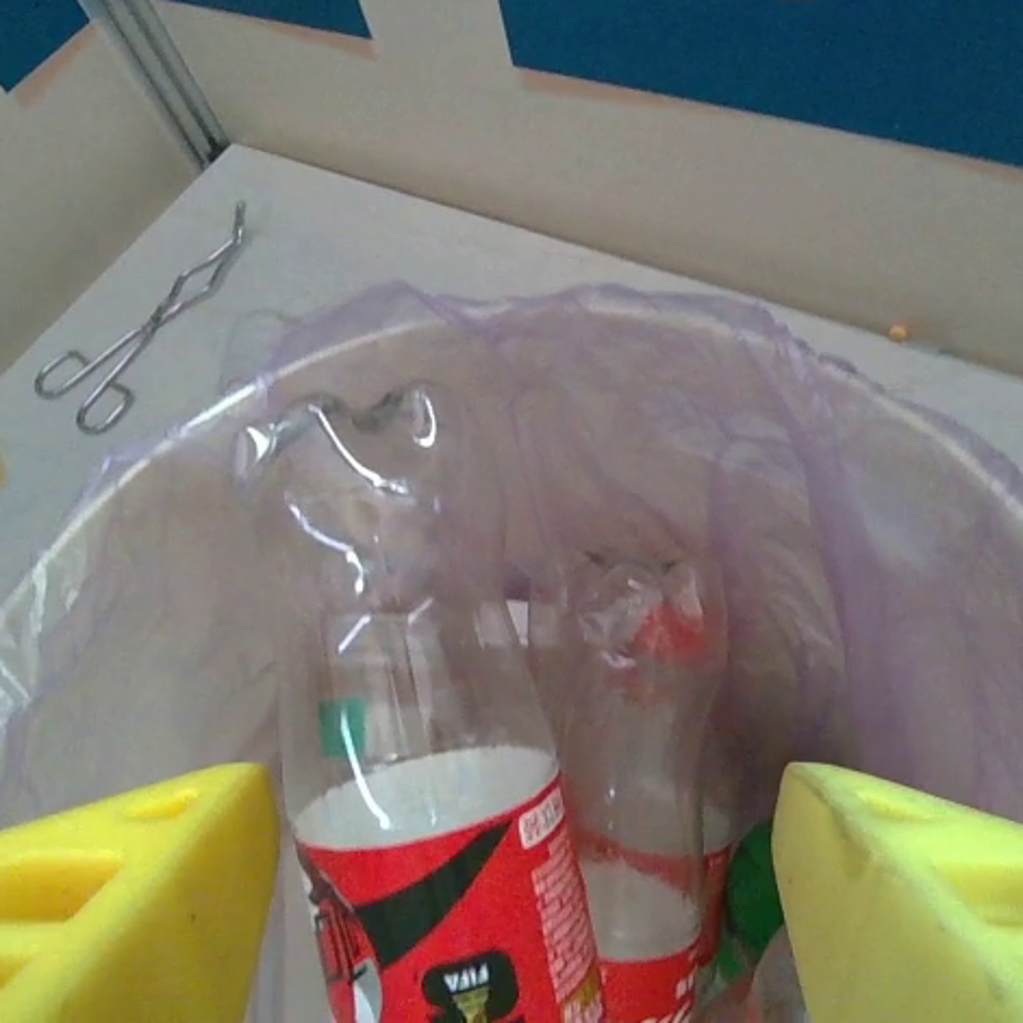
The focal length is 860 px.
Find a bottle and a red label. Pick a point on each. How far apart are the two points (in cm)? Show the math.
Bottle: pixel (424, 806), depth ≈ 19.4 cm
Red label: pixel (459, 926), depth ≈ 19.0 cm
Gap in the image plane ≈ 2.6 cm
Depth gap = 19.4 - 19.0 = 0.4 cm
Distance = sqrt(gap in the image plane^2 + depth gap^2) = sqrt(2.6^2 + 0.4^2) = 2.6 cm
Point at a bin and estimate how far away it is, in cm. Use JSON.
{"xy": [926, 641], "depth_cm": 20.6}
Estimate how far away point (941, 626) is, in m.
0.198
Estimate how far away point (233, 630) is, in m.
0.259
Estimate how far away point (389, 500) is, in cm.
22.0
